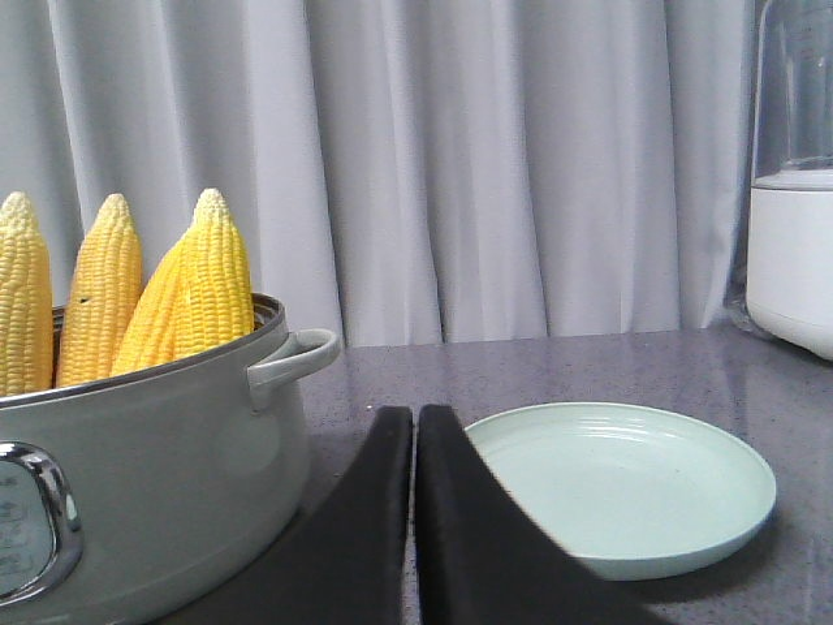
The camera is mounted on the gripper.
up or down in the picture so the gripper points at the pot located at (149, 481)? Down.
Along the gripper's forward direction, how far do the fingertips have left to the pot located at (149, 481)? Roughly 146 mm.
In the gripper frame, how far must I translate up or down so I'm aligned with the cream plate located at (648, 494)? 188 mm down.
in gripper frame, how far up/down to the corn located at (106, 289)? 87 mm down.
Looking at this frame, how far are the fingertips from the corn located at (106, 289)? Roughly 386 mm.
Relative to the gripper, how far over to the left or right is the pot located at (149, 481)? 120 mm to the left.
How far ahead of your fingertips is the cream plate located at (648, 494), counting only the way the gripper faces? Roughly 224 mm.
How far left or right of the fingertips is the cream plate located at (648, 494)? 145 mm to the right.
